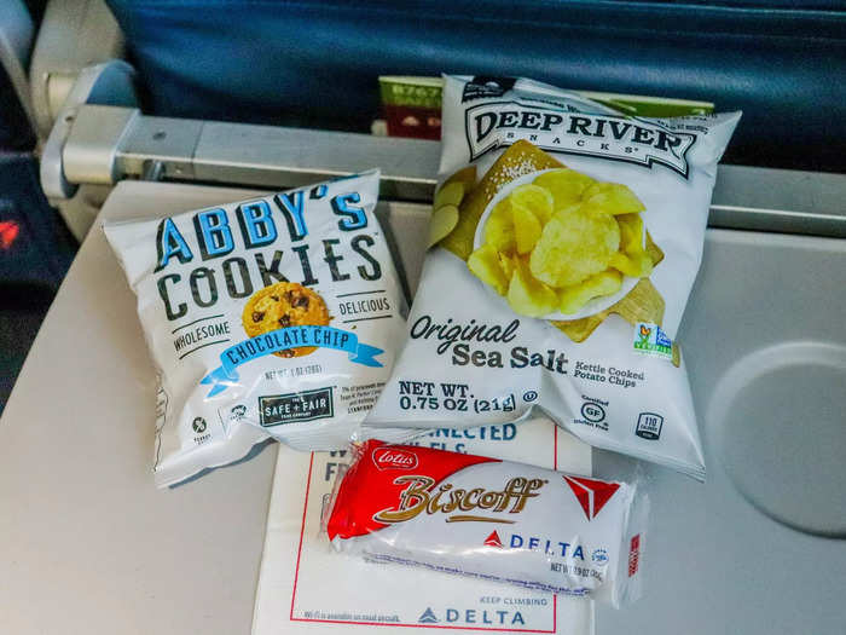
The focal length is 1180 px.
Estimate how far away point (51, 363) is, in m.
0.510
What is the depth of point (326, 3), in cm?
54.5
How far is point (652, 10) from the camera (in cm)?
52.6
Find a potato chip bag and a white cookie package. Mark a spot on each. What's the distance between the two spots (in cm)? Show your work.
Potato chip bag: at (558, 272), depth ~ 46.6 cm
White cookie package: at (264, 321), depth ~ 48.6 cm
Difference across the image ~ 12.0 cm
Depth difference = 48.6 - 46.6 = 2.0 cm
Straight-line distance = sqrt(difference across the image**2 + depth difference**2) = sqrt(12.0**2 + 2.0**2) = 12.2 cm
